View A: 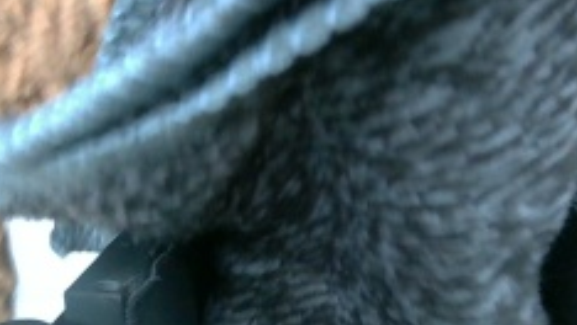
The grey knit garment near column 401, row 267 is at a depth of 76 millimeters.
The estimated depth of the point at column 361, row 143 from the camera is 71 millimeters.
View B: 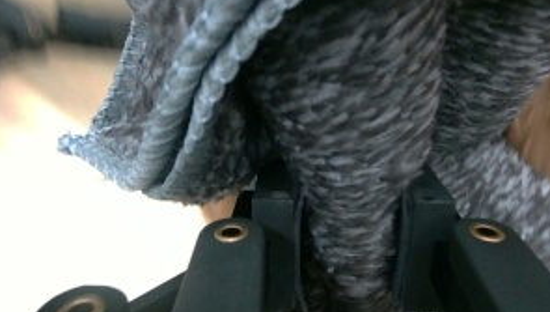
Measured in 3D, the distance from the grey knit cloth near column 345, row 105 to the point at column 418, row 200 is 23 millimeters.
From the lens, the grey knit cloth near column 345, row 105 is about 69 millimeters away.
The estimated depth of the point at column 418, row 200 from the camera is 74 millimeters.
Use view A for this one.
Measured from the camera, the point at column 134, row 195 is 74 millimeters away.
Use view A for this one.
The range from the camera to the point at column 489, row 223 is 69 millimeters.
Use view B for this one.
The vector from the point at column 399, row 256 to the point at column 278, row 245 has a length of 24 millimeters.
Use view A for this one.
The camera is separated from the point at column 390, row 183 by 71 millimeters.
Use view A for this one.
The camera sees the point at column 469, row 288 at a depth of 72 millimeters.
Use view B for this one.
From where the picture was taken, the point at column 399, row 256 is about 79 millimeters away.
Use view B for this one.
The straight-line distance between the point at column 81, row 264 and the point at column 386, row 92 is 161 millimeters.
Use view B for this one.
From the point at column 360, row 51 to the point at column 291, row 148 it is 23 millimeters.
